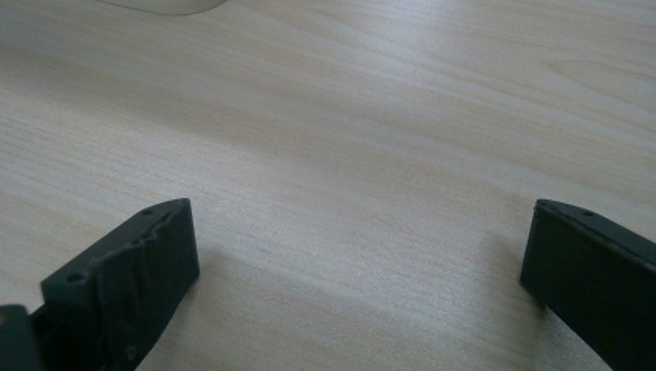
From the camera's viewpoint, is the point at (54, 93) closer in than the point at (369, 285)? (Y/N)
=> N.
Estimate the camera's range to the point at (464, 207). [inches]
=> Somewhere near 4.3 inches.
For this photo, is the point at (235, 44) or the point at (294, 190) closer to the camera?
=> The closer one is the point at (294, 190).
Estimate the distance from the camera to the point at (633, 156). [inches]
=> Roughly 4.7 inches.
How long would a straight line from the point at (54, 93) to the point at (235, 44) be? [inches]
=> It comes to 2.9 inches.
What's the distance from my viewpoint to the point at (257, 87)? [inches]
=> It's about 5.2 inches away.
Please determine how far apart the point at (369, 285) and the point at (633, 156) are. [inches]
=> approx 4.2 inches
